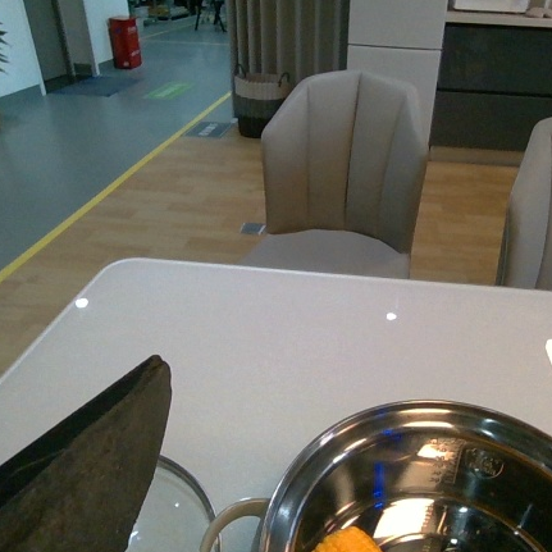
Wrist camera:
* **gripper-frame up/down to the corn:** 26cm down
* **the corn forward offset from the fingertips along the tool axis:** 12cm
